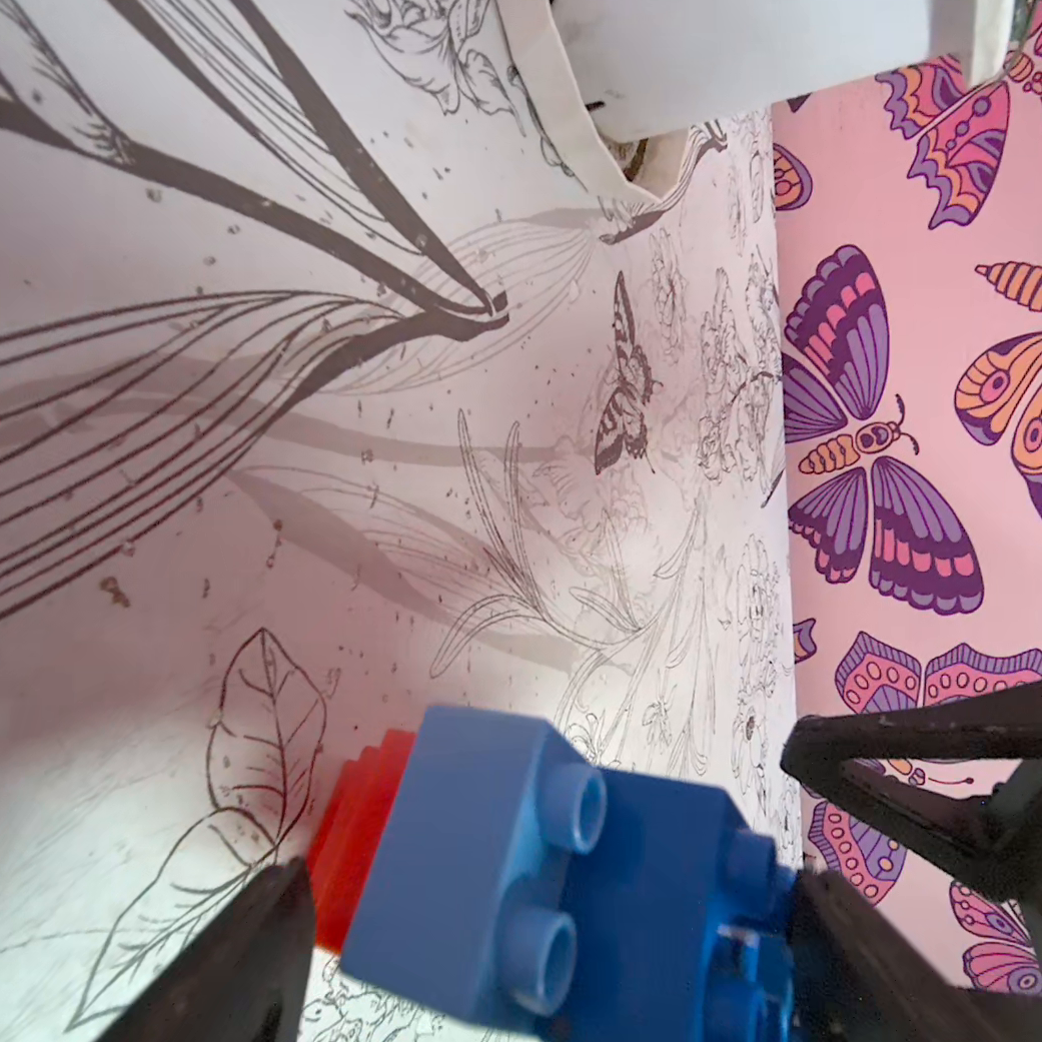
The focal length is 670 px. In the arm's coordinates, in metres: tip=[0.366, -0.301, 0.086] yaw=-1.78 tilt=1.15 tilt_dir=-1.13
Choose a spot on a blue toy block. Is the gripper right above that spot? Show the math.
Blue toy block: pixel (486, 874)
Going straight down, the gripper lands at: (555, 908)
Offset right in the image: about -0.021 m
Offset up in the image: about 0.011 m
Image right, in the arm's axes = (cos(yaw), sin(yaw)) = (cos(-1.78), sin(-1.78)) = (-0.208, -0.978)
Image up, in the arm's axes = (-sin(yaw), cos(yaw)) = (0.978, -0.208)
Move = offset right * image right + offset up * image up = -0.021 * (-0.208, -0.978) + 0.011 * (0.978, -0.208) = (0.015, 0.018) m
Target = tip + move = (0.366, -0.301) + (0.015, 0.018) = (0.381, -0.283) m
Length of the move = sqrt(0.015^2 + 0.018^2) = 0.023 m
Lined up (within 0.02 m)? 0.023 >= 0.02, so no
